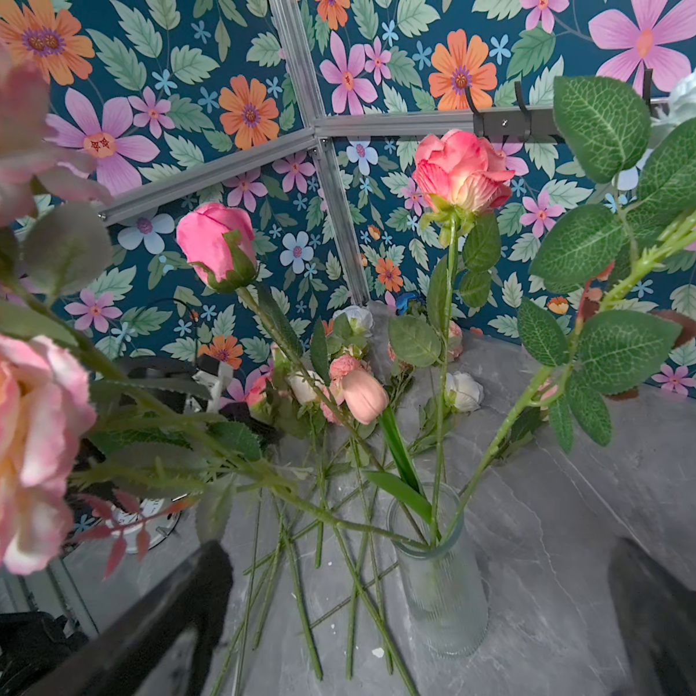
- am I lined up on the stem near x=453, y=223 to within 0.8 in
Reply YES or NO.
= NO.
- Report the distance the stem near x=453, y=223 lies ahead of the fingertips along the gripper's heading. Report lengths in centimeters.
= 24.3
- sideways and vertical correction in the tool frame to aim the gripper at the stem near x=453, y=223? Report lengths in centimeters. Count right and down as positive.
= (3.3, -2.8)
